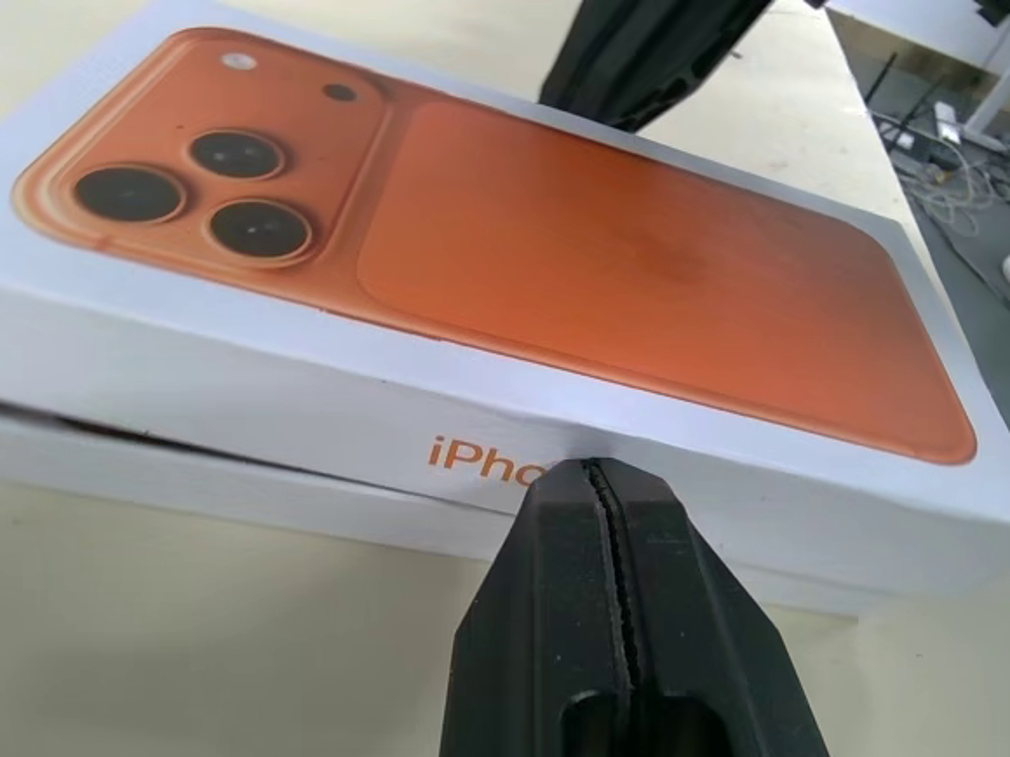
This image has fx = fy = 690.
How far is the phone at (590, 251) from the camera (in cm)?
12.1
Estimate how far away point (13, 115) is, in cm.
10.2
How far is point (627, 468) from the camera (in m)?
0.091
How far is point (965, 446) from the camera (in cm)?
11.2
